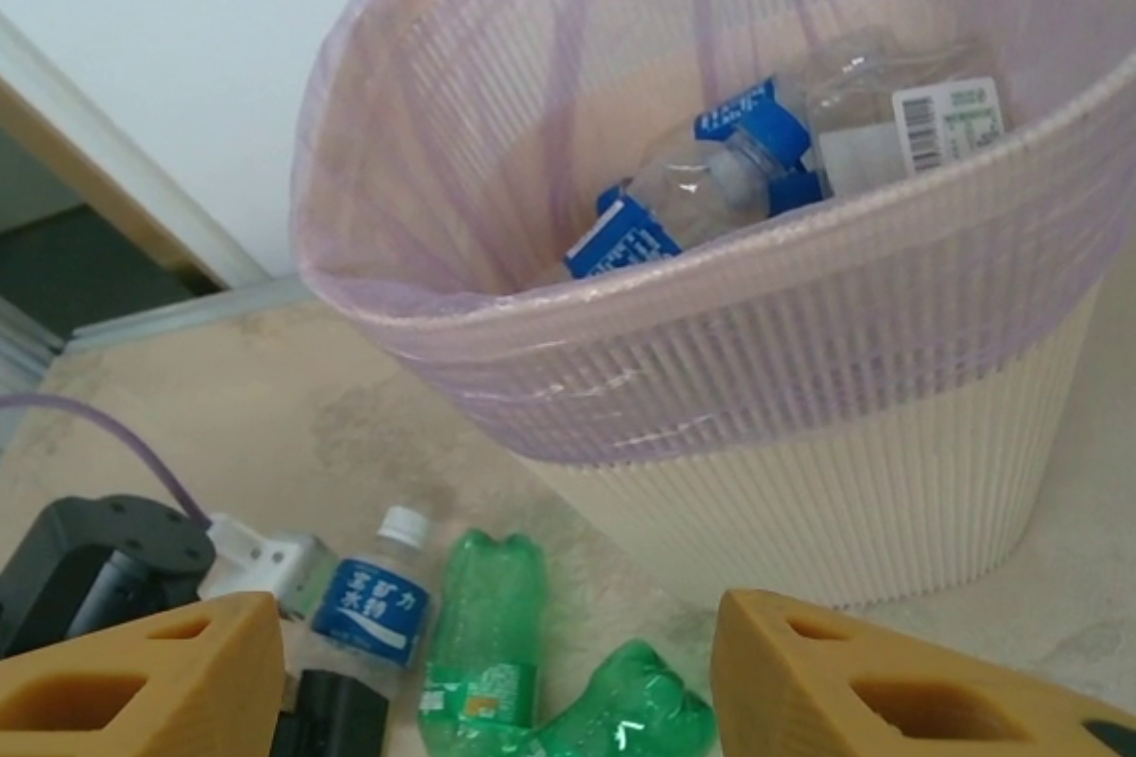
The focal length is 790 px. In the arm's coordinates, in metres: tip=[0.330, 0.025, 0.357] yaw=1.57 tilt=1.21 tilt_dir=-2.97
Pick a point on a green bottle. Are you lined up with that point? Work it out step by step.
Green bottle: at (478, 712)
Going straight down, the gripper lands: below the image
Error right in the image ≈ -0.150 m
Error up in the image ≈ 0.080 m
Image right, in the arm's axes = (cos(yaw), sin(yaw)) = (cos(1.57), sin(1.57)) = (0.001, 1.000)
Image up, in the arm's axes = (-sin(yaw), cos(yaw)) = (-1.000, 0.001)
Move = error right * image right + error up * image up = -0.150 * (0.001, 1.000) + 0.080 * (-1.000, 0.001) = (-0.080, -0.150) m
New position = tip + move = (0.330, 0.025) + (-0.080, -0.150) = (0.250, -0.125) m
Length of the move = sqrt((-0.080)^2 + (-0.150)^2) = 0.170 m
Lined up (within 0.02 m)? 0.170 >= 0.02, so no
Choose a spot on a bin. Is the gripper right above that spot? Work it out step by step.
Bin: at (809, 406)
Going straight down, the gripper lands: below the image
Error right in the image ≈ 0.042 m
Error up in the image ≈ 0.096 m
Image right, in the arm's axes = (cos(yaw), sin(yaw)) = (cos(1.57), sin(1.57)) = (0.001, 1.000)
Image up, in the arm's axes = (-sin(yaw), cos(yaw)) = (-1.000, 0.001)
Move = error right * image right + error up * image up = 0.042 * (0.001, 1.000) + 0.096 * (-1.000, 0.001) = (-0.096, 0.042) m
New position = tip + move = (0.330, 0.025) + (-0.096, 0.042) = (0.234, 0.067) m
Length of the move = sqrt((-0.096)^2 + 0.042^2) = 0.105 m
Lined up (within 0.02 m)? 0.105 >= 0.02, so no
